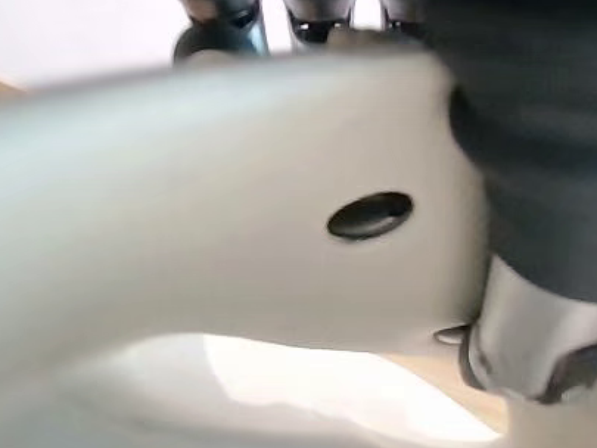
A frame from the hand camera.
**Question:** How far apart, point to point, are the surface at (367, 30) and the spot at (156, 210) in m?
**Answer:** 0.04 m

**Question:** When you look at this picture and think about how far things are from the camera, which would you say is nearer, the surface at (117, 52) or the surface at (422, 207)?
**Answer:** the surface at (422, 207)

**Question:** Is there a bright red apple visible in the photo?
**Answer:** No, there is no bright red apple visible in the photo.

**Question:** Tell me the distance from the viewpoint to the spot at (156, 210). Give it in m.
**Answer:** 0.06 m

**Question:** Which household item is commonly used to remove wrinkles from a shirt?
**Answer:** A clothes iron

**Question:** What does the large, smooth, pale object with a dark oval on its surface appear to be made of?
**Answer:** Possibly smooth plastic

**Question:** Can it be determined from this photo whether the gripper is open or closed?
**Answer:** The view is too close and too partial to determine whether the gripper is open or closed.

